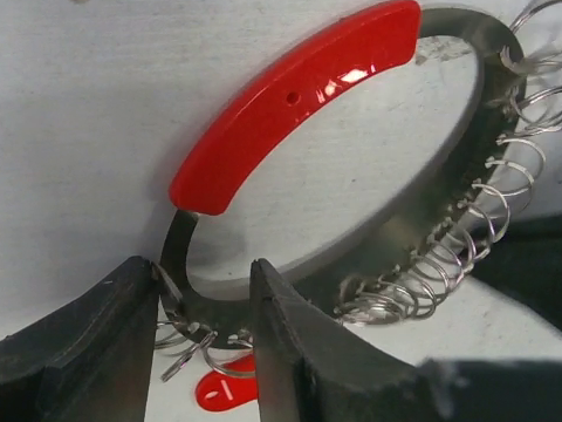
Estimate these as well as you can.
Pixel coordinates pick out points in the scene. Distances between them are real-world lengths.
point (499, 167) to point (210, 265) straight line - 0.11 m
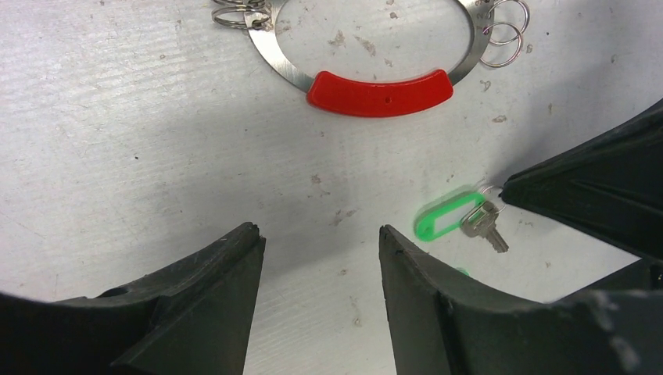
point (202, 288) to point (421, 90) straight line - 0.15 m
